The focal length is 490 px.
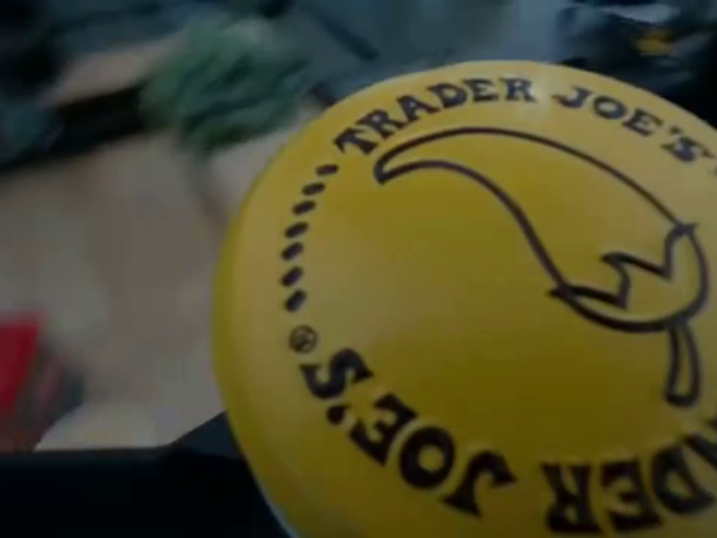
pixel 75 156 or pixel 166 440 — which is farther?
pixel 75 156

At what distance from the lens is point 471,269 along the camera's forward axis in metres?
0.059

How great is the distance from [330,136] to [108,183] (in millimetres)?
534

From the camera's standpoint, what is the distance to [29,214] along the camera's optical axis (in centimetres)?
50.6

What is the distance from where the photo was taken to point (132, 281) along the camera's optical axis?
457 millimetres

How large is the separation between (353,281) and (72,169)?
58.3 cm

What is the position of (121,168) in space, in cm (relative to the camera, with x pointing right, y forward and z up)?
(-25.6, 55.1, 10.9)

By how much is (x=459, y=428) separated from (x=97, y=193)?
557 mm

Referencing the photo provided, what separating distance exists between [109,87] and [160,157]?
13.9 cm

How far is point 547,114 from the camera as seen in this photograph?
0.233ft

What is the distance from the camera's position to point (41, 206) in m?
0.513

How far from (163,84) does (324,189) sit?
1.459 ft

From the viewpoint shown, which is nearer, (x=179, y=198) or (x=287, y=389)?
(x=287, y=389)

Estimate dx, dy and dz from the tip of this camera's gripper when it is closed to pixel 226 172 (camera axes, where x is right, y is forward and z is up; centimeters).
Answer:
(-10.7, 22.1, 8.3)

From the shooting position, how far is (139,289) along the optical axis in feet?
1.480

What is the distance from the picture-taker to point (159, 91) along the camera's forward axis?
0.452 metres

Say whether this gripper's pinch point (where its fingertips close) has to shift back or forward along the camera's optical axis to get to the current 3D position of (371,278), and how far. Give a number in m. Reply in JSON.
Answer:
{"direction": "back", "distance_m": 0.047}

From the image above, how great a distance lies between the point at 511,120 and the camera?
0.071 meters

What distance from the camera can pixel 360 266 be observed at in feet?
0.200

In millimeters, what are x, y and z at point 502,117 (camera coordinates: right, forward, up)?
(22, 71, 23)

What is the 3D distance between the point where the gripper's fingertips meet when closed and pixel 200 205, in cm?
45.8

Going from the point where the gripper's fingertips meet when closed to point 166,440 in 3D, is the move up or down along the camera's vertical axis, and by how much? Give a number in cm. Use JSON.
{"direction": "down", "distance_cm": 10.6}

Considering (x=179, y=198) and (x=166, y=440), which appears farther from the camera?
(x=179, y=198)

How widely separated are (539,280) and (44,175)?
1.985ft

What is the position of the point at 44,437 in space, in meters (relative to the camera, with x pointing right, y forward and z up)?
(-0.214, 0.350, -0.115)

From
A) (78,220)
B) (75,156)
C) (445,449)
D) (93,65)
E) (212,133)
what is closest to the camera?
(445,449)

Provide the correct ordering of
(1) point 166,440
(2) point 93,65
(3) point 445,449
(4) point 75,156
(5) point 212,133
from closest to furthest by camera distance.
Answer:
(3) point 445,449, (1) point 166,440, (5) point 212,133, (4) point 75,156, (2) point 93,65
